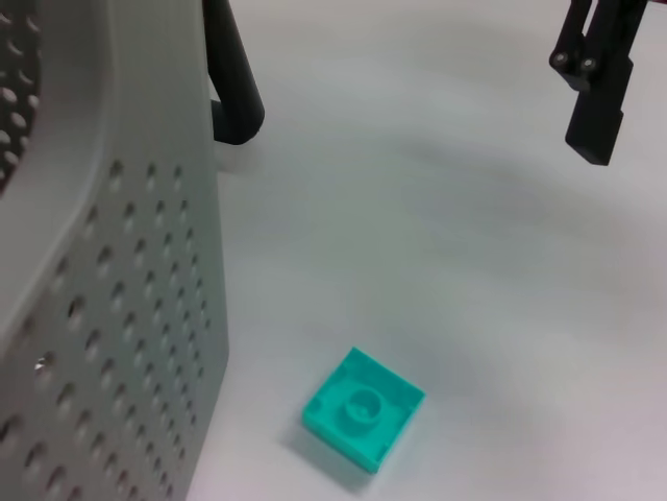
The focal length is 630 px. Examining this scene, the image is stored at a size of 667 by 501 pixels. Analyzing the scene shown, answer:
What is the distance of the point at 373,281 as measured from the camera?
0.263 m

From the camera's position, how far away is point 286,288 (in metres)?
0.259

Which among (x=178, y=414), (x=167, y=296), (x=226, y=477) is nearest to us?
(x=167, y=296)

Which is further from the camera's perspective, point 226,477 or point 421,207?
point 421,207

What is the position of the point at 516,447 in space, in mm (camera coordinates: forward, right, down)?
(224, 66, 67)

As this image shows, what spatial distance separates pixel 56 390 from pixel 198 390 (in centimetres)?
9.0

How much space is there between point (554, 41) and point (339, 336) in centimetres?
23.6

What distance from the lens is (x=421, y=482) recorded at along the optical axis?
21.5cm

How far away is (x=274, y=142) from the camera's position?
0.310 metres

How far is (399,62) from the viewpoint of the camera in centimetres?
35.3

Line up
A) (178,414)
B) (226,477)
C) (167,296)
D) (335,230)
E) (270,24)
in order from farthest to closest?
(270,24) > (335,230) > (226,477) > (178,414) > (167,296)

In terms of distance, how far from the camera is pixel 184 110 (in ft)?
0.417

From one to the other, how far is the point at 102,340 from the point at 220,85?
0.166 meters

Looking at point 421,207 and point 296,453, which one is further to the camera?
point 421,207

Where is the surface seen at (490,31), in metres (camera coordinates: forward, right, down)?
(0.373, 0.095, -0.130)

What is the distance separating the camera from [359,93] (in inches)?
13.21

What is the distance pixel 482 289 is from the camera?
26.3 cm

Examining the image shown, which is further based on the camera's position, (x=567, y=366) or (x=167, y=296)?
(x=567, y=366)

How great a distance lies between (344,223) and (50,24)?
211 mm

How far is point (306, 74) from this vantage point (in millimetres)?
343

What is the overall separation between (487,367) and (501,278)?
0.143 ft

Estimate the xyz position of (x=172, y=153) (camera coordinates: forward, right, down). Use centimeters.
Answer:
(12.5, -3.0, -2.0)

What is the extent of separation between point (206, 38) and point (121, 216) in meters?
0.151
